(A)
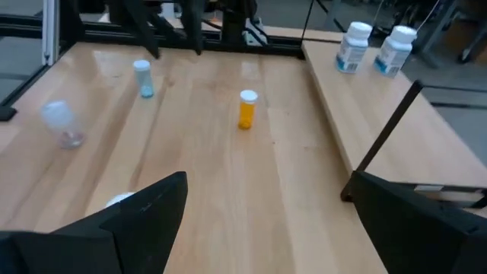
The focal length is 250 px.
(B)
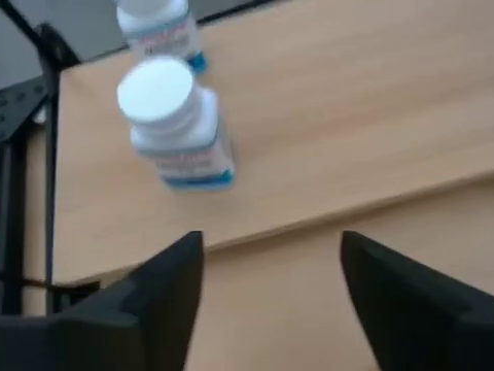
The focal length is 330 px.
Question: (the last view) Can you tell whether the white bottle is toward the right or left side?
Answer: left

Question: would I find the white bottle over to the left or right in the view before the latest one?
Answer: right

